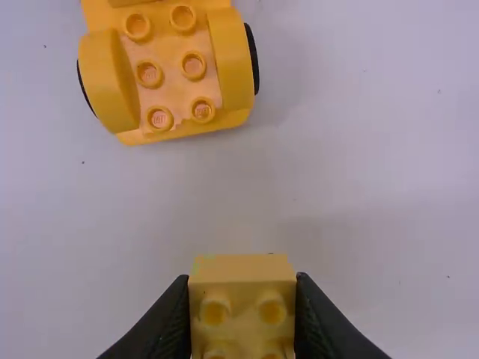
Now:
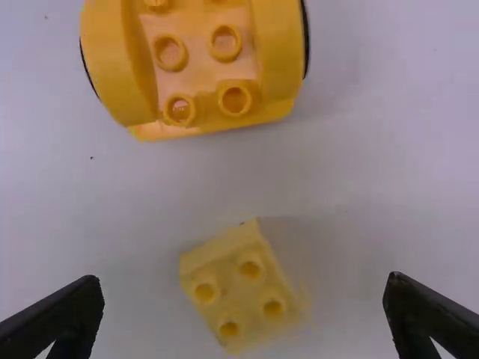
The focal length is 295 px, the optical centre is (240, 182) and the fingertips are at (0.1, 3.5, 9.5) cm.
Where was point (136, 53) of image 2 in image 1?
[123, 76]
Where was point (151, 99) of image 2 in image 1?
[135, 111]
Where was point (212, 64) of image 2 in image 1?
[184, 82]
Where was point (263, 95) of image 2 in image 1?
[224, 107]
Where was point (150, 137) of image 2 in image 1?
[134, 142]
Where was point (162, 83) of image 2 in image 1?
[143, 98]
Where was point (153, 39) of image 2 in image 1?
[136, 63]
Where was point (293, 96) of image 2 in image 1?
[248, 107]
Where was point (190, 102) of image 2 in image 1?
[167, 112]
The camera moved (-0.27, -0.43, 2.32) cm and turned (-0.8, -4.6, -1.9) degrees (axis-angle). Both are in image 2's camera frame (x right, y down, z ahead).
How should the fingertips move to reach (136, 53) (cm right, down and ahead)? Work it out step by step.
Match in image 1: (123, 76)
Lens distortion: small
Without the rotation = (123, 76) rotated by (0.8, 4.6, 1.9) degrees = (153, 71)
Parallax in y = 71 - 53 = 18 px
Pixels from centre = 71 - 182 = -111 px
Depth = (focal length * move down - pixels from centre * move ahead) / parallax = (295 * (-0.43) - (-111) * 2.32) / 18 = (-126.85 - (-257.52)) / 18 = 130.67 / 18 = 7.3 cm
Right of the camera = (x - centre x) * depth / focal length = (136 - 240) * 7.3 / 295 = -2.6 cm
Down from the camera = (y - centre y) * depth / focal length = (53 - 182) * 7.3 / 295 = -3.2 cm
From the fingertips = (right, down, depth) - fingertips = (-2.6, -3.2, 7.3) - (0.1, 3.5, 9.5) = (-2.7, -6.7, -2.2) cm
Between the fingers? no
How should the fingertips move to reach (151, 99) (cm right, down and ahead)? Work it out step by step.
Match in image 1: (135, 111)
Lens distortion: small
Without the rotation = (135, 111) rotated by (0.8, 4.6, 1.9) degrees = (163, 105)
Parallax in x = 163 - 151 = 12 px
Pixels from centre = 163 - 240 = -77 px
Depth = (focal length * move right - pixels from centre * move ahead) / parallax = (295 * (-0.27) - (-77) * 2.32) / 12 = (-79.65 - (-178.64)) / 12 = 98.99 / 12 = 8.2 cm
Right of the camera = (x - centre x) * depth / focal length = (151 - 240) * 8.2 / 295 = -2.5 cm
Down from the camera = (y - centre y) * depth / focal length = (99 - 182) * 8.2 / 295 = -2.3 cm
From the fingertips = (right, down, depth) - fingertips = (-2.5, -2.3, 8.2) - (0.1, 3.5, 9.5) = (-2.6, -5.8, -1.3) cm
Between the fingers? no
